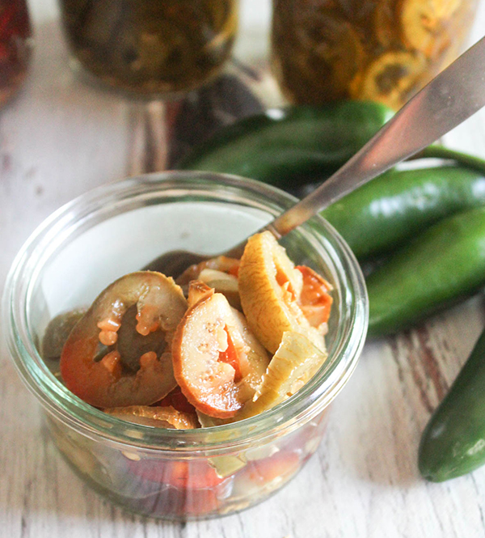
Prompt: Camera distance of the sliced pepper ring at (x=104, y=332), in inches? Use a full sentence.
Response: The distance from the camera to the sliced pepper ring at (x=104, y=332) is 8 in.

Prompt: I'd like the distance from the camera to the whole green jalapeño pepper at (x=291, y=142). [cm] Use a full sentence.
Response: The distance between the lens and the whole green jalapeño pepper at (x=291, y=142) is 28 cm.

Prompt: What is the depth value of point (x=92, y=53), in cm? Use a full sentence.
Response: In this image, the depth of point (x=92, y=53) is roughly 30 cm.

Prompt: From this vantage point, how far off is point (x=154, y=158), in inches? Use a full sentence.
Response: From where the picture was taken, point (x=154, y=158) is about 12 in away.

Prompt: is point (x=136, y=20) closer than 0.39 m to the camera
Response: yes

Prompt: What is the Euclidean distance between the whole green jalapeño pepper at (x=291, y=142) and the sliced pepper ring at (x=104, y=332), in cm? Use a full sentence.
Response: The vector from the whole green jalapeño pepper at (x=291, y=142) to the sliced pepper ring at (x=104, y=332) has a length of 9 cm.

